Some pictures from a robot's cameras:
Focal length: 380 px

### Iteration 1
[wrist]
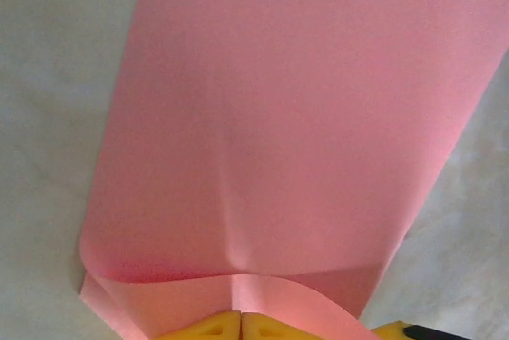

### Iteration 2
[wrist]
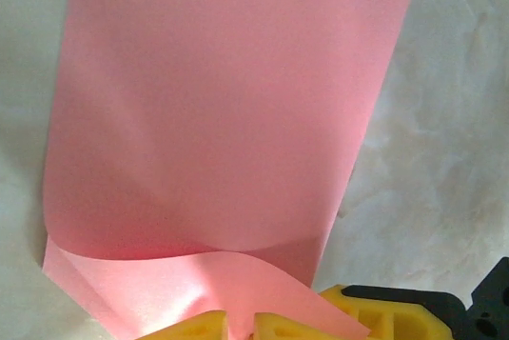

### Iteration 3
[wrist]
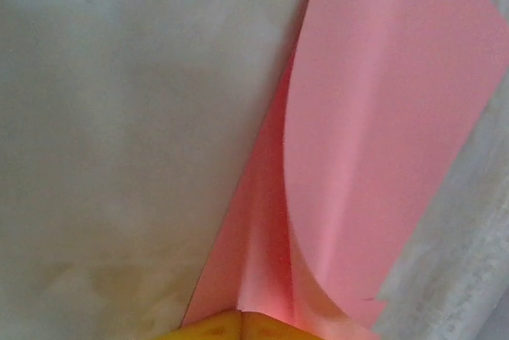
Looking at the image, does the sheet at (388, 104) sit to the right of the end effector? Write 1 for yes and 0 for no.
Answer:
1
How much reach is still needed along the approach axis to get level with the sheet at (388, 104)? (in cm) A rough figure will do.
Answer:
about 3 cm
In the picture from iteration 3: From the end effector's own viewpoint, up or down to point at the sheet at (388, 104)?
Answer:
up
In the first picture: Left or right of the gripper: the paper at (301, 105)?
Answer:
right
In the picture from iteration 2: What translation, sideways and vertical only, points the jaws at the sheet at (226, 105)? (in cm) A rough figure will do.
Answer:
left by 0 cm / up by 5 cm
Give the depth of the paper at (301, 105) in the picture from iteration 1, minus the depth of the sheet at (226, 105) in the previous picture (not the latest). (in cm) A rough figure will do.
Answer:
-2 cm
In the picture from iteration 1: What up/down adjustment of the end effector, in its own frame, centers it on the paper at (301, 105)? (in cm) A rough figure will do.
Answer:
up by 5 cm
